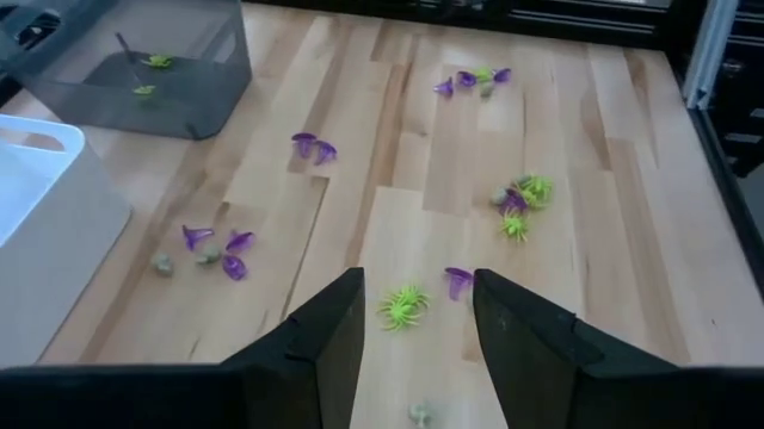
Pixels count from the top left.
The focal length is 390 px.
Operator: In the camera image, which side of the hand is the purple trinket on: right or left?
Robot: Right.
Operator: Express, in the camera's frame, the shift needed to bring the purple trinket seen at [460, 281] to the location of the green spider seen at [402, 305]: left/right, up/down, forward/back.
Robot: Left by 1.8 inches, then down by 0.6 inches, then back by 0.7 inches.
